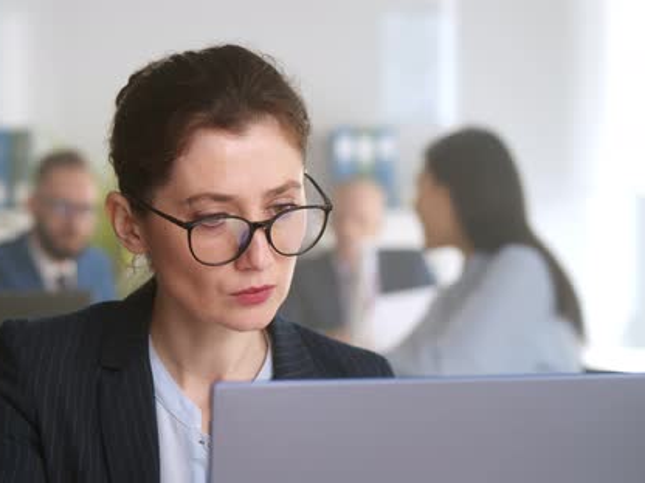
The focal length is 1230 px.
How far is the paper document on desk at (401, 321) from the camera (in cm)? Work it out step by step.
Edge pixels: (375, 349), (437, 287)
Actual size: about 27.6 cm
Size in pixels = sqrt((437 - 375)^2 + (349 - 287)^2) = 88 px
Distance from the camera = focal length * actual size / size in pixels = 1230 * 27.6 / 88 = 385.8 cm
